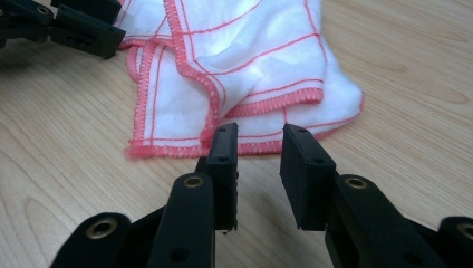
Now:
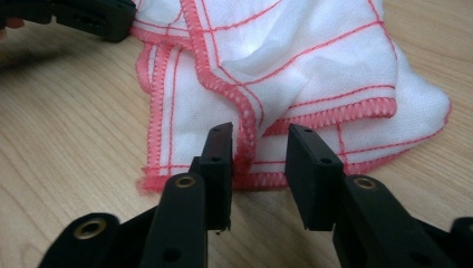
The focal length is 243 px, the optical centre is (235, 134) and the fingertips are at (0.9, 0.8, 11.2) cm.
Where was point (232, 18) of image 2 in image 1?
[207, 24]
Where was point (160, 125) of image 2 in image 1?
[144, 107]
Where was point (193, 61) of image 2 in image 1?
[174, 57]
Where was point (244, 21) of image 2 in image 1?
[216, 28]
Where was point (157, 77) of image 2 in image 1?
[144, 68]
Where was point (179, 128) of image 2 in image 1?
[160, 110]
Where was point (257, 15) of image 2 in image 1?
[226, 23]
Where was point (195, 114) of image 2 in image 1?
[174, 99]
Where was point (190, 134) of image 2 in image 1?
[169, 114]
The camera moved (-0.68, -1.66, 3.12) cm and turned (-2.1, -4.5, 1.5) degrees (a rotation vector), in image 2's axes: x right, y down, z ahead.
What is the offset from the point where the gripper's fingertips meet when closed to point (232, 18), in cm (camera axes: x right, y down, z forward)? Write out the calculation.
Match in image 1: (207, 24)
Lens distortion: small
Without the rotation = (207, 24) rotated by (2.1, 4.5, -1.5) degrees = (223, 14)
Parallax in x = 223 - 232 = -9 px, too small to triangulate
Depth by eye: about 11.8 cm
Right of the camera = (x - centre x) * depth / focal length = (232 - 235) * 11.8 / 243 = -0.1 cm
Down from the camera = (y - centre y) * depth / focal length = (18 - 134) * 11.8 / 243 = -5.6 cm
From the fingertips = (right, down, depth) - fingertips = (-0.1, -5.6, 11.8) - (0.9, 0.8, 11.2) = (-1.0, -6.4, 0.6) cm
Would closing now pinch that exact spot? no
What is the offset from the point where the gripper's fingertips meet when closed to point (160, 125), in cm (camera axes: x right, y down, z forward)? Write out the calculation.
Match in image 1: (144, 107)
Lens distortion: small
Without the rotation = (144, 107) rotated by (2.1, 4.5, -1.5) degrees = (164, 101)
Parallax in y = 101 - 125 = -24 px
Pixels from centre = 101 - 134 = -33 px
Depth = (focal length * move down - pixels from centre * move ahead) / parallax = (243 * (-1.66) - (-33) * 3.12) / (-24) = (-403.38 - (-102.96)) / (-24) = -300.42 / (-24) = 12.5 cm
Right of the camera = (x - centre x) * depth / focal length = (160 - 235) * 12.5 / 243 = -3.9 cm
Down from the camera = (y - centre y) * depth / focal length = (125 - 134) * 12.5 / 243 = -0.5 cm
From the fingertips = (right, down, depth) - fingertips = (-3.9, -0.5, 12.5) - (0.9, 0.8, 11.2) = (-4.8, -1.3, 1.3) cm
Would closing now pinch that exact spot? no
